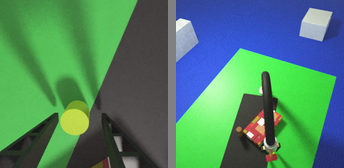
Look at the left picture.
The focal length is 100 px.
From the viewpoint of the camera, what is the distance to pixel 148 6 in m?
0.10

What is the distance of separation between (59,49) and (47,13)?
40 mm

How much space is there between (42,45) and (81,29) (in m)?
0.05

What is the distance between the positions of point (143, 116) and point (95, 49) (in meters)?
0.10

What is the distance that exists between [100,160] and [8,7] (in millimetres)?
228

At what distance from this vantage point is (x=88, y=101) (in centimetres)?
12.4

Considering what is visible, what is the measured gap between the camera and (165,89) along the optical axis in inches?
4.43

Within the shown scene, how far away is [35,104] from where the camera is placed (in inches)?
5.17

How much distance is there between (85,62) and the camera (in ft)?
0.38

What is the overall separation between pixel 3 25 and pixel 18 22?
0.02 m

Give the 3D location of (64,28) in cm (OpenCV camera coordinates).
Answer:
(-2.2, -6.4, 11.0)

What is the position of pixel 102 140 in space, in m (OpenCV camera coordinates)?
(0.026, 0.079, 0.133)

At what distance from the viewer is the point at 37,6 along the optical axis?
10.8cm

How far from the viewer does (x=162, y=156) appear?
13.0cm

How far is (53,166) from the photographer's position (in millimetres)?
149

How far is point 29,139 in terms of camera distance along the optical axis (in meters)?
0.08

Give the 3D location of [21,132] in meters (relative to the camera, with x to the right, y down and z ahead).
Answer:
(-0.091, 0.070, 0.142)
